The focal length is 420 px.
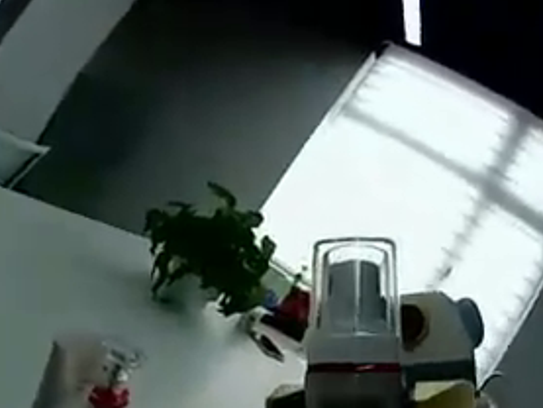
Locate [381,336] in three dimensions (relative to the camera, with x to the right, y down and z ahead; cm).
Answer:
(3.0, 3.6, 10.8)

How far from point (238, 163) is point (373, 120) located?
97.6cm

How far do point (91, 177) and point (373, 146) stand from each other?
226.1 centimetres

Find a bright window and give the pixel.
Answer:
(447,206)

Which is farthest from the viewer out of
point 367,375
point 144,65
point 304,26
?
point 144,65

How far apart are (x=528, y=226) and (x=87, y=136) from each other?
350.5 centimetres

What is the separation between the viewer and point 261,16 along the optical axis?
3.23 meters

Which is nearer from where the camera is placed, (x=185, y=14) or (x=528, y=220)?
(x=528, y=220)

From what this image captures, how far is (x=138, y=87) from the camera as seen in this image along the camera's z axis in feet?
11.06

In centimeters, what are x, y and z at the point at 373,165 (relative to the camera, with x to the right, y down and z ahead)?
(65.9, -26.2, 265.6)

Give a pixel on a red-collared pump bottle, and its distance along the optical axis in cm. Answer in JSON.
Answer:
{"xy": [110, 399], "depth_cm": 28.2}

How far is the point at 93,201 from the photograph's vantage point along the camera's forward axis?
319.3cm

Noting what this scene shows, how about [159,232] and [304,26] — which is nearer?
[159,232]

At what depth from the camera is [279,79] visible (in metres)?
3.00

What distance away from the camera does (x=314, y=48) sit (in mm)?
3001

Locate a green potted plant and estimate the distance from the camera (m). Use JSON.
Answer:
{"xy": [212, 244], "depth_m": 1.047}

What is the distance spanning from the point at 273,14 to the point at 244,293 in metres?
2.80

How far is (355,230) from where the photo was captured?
257.9cm

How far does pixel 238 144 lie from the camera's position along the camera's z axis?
2942 mm

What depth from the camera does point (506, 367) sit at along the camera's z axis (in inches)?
77.82
